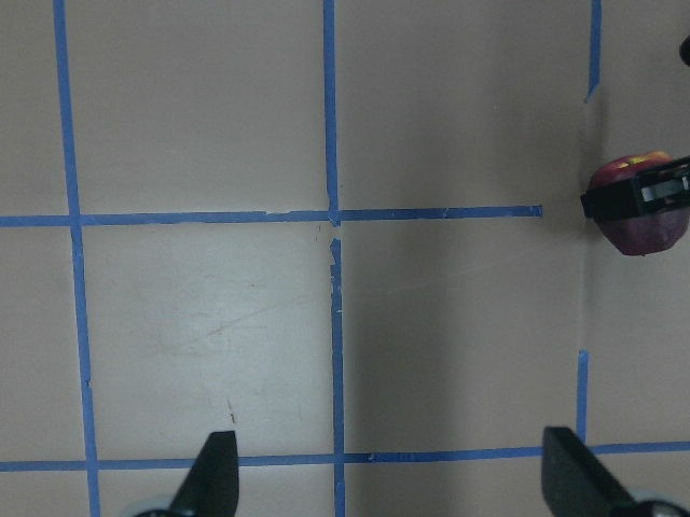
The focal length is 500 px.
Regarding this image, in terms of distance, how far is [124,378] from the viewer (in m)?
0.477

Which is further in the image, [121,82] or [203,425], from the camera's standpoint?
[203,425]

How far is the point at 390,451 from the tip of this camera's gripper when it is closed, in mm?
357

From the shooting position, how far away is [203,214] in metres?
0.462

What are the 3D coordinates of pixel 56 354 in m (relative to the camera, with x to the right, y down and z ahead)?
(-0.276, 0.089, 0.472)

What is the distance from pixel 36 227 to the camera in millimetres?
459

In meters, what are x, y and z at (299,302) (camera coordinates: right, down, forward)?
(-0.046, 0.039, 0.473)

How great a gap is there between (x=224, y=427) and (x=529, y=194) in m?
0.366

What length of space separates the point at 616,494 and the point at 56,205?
1.599 feet

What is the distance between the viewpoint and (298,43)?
448 mm

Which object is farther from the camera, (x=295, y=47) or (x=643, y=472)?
(x=643, y=472)

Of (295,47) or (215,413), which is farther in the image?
(215,413)

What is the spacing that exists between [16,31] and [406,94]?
1.151 ft

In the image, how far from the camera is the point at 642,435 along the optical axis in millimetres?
497

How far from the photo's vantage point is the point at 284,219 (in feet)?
1.524

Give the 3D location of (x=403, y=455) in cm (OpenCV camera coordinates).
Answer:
(5.5, 19.2, 49.2)

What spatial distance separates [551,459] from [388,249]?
1.109ft

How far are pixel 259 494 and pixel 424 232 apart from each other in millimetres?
304

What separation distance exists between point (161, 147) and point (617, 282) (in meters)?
0.446

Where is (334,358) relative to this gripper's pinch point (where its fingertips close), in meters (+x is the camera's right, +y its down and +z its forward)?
(-0.025, 0.036, 0.320)

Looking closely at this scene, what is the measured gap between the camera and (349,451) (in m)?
0.490

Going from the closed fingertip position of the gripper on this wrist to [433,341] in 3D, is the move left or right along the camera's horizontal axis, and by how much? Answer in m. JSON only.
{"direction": "right", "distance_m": 0.070}

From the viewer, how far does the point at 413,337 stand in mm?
480

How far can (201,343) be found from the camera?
0.475 metres

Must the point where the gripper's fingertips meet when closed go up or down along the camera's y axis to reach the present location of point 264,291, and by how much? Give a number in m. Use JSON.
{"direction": "up", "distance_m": 0.028}
